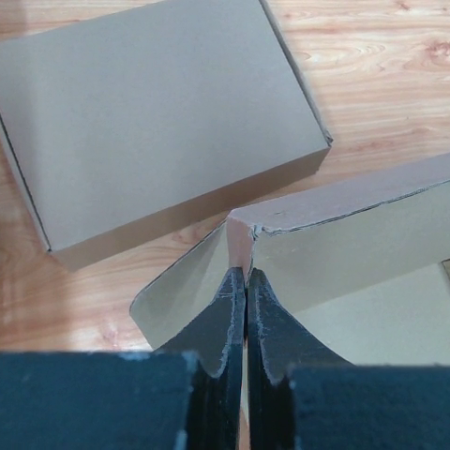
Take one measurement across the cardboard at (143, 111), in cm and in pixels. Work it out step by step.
Physical size ≈ 26.0 cm
Edges: (10, 164), (290, 55)
Size in pixels = √((290 - 10)² + (164 - 55)²) = 300 px
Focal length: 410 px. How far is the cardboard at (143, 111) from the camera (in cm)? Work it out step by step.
Distance from the camera = focal length × physical size / size in pixels = 410 × 26.0 / 300 = 35.5 cm
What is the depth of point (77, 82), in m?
0.34
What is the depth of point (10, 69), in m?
0.33
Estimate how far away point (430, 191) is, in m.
0.18
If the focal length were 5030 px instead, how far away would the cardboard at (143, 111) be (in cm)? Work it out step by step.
Distance from the camera = focal length × physical size / size in pixels = 5030 × 26.0 / 300 = 435.9 cm
